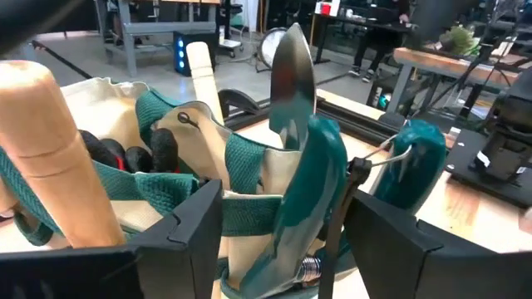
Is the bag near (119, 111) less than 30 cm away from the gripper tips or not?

yes

